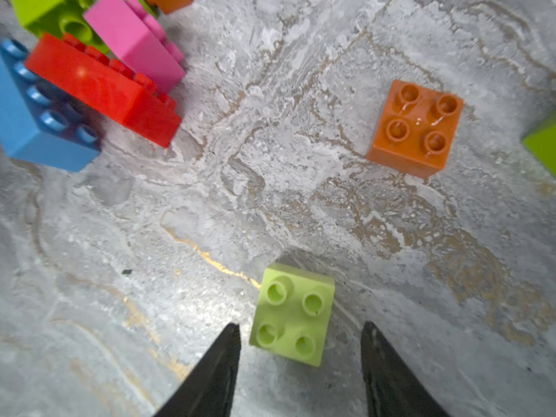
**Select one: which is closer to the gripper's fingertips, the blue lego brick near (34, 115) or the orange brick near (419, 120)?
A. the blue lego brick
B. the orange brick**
B.

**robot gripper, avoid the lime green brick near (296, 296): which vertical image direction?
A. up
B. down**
B.

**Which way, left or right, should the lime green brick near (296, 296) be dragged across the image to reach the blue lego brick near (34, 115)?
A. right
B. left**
B.

